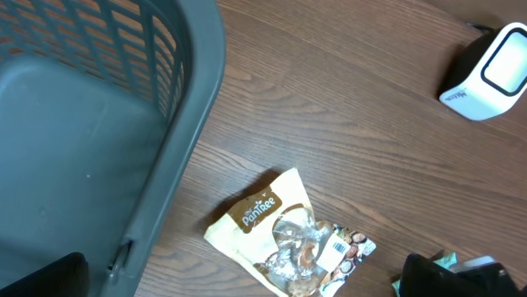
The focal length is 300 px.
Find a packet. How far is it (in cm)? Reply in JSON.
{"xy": [299, 252], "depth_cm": 41.8}
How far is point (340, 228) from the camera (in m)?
0.448
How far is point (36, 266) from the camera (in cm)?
37.3
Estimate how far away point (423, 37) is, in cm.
50.7
